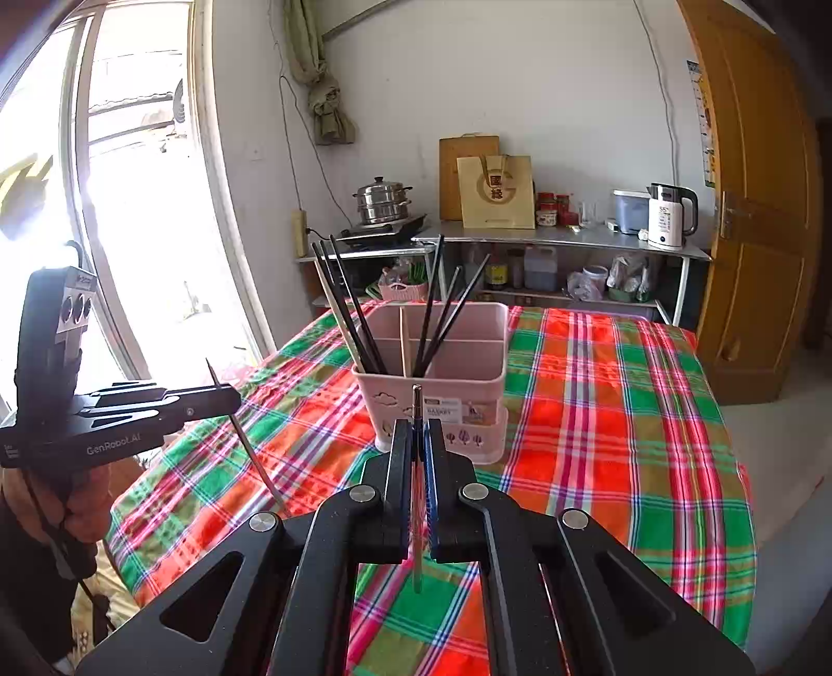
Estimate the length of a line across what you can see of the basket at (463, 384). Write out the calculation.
True size ≈ 14.0 cm
Edge pixels: (357, 381), (504, 383)
Apparent size = √((504 − 357)² + (383 − 381)²) = 147 px
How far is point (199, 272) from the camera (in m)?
2.942
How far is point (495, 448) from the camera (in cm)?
31.8
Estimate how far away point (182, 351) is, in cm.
246.3
